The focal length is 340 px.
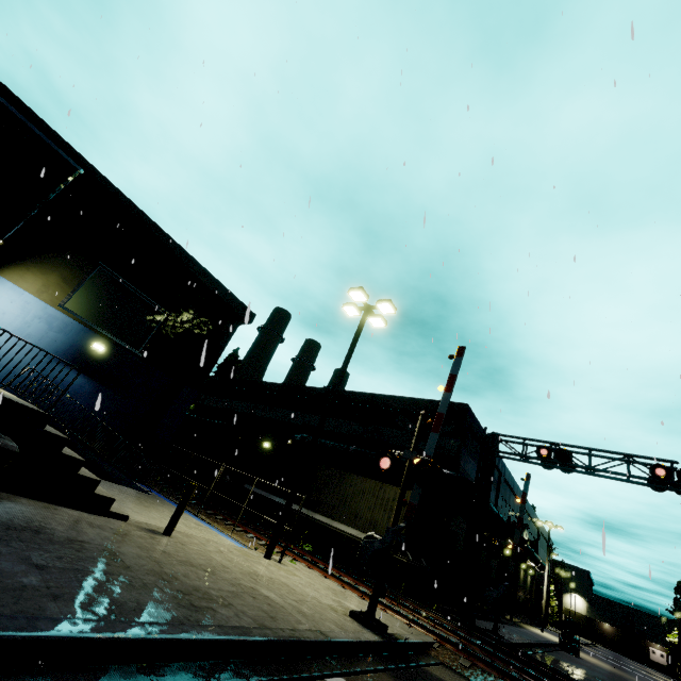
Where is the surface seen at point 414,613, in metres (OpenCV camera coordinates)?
(2.47, 9.12, 11.38)

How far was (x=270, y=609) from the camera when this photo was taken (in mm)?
5926

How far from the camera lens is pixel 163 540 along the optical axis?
7.44 metres

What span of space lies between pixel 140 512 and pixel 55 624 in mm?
8031

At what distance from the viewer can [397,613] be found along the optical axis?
9.87 metres

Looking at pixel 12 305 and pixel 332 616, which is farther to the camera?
pixel 12 305

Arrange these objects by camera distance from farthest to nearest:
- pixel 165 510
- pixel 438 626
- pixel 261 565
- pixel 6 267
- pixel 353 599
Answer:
pixel 6 267, pixel 165 510, pixel 438 626, pixel 353 599, pixel 261 565

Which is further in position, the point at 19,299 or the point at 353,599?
the point at 19,299

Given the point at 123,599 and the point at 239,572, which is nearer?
the point at 123,599

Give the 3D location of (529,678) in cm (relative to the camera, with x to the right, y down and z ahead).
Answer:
(511, 914, 921)

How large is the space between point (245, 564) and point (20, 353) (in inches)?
499

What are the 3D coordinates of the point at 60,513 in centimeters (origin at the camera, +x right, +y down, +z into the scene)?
(-512, 316, 622)

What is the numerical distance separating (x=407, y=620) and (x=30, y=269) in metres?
18.6

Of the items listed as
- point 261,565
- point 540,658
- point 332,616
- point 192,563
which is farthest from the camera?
point 540,658

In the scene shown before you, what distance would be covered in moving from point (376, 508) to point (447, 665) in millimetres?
8106

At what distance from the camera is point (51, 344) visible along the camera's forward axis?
566 inches

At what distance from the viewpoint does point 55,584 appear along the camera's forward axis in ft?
12.2

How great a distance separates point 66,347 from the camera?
14758 millimetres

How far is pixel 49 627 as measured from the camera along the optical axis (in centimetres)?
292

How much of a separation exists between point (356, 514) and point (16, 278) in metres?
17.8

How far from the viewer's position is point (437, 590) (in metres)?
18.7

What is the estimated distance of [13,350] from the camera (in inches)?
529

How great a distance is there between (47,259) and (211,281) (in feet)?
22.7
